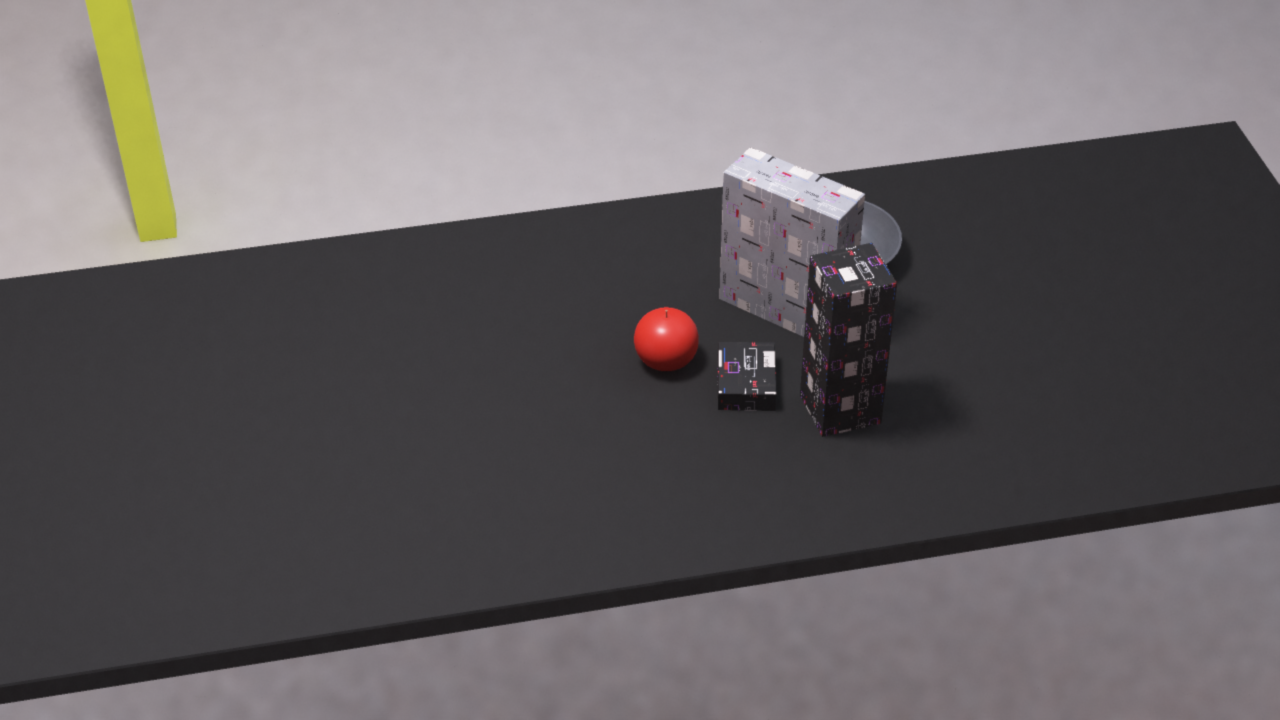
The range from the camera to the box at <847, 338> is 2.11 meters.
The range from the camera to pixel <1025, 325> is 2.34 meters.
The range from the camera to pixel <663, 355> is 2.25 meters.
